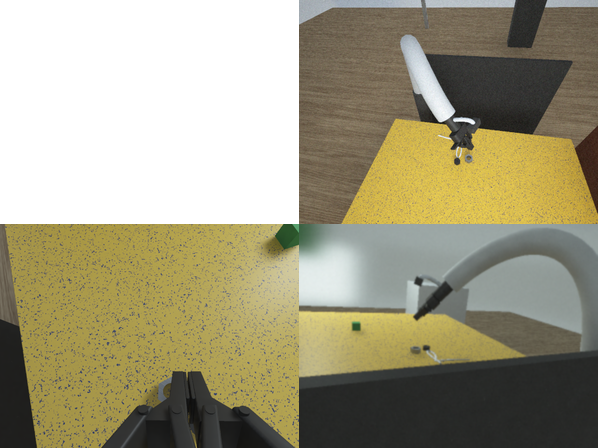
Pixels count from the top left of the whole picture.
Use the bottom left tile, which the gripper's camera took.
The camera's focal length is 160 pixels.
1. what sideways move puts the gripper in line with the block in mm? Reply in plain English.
That's 189 mm to the right.
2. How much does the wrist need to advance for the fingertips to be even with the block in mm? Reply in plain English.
Approximately 225 mm.
